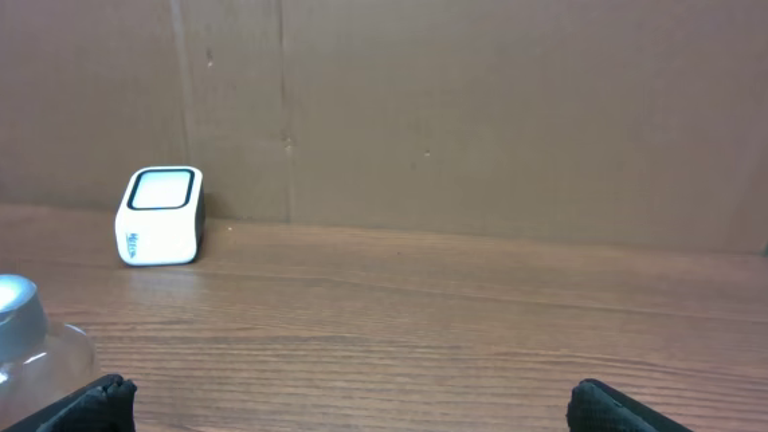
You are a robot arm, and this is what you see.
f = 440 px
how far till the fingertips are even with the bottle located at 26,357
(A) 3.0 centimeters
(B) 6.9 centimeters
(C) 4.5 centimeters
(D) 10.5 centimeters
B
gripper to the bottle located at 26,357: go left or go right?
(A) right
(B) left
B
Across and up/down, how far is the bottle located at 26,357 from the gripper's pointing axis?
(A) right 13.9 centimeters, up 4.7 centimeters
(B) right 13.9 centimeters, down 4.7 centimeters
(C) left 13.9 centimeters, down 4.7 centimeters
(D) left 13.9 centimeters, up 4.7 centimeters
C
